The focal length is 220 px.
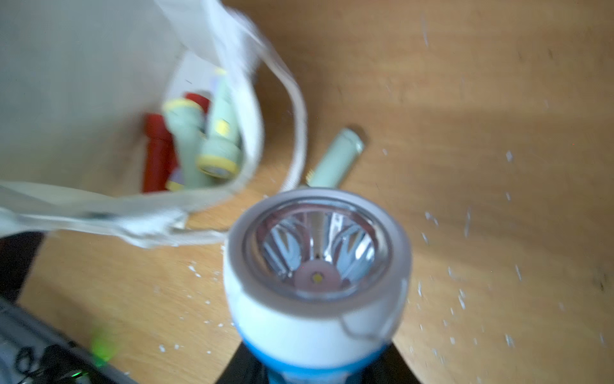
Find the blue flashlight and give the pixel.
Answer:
(315,266)

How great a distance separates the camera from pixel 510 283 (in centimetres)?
22.6

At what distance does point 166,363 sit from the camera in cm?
30.4

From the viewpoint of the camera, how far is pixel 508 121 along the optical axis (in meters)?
0.259

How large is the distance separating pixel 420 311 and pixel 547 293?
123 millimetres

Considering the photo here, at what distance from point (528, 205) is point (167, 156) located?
46.9cm

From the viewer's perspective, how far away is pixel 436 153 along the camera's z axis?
0.891 ft

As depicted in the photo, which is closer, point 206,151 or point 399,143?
point 206,151

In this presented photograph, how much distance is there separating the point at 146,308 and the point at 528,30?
646mm

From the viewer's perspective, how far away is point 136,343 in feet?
1.060

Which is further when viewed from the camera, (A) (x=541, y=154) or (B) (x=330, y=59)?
(B) (x=330, y=59)

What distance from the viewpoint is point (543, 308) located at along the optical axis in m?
0.215

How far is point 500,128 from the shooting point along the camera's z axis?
25.9 centimetres

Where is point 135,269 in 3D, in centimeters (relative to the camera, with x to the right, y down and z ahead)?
(-28.2, 12.0, 35.2)

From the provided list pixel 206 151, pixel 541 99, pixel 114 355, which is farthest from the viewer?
pixel 114 355

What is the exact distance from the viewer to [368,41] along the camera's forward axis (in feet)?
1.089

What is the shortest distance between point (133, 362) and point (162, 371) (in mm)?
55

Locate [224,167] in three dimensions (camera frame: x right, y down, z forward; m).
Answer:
(-0.085, -0.023, 0.221)
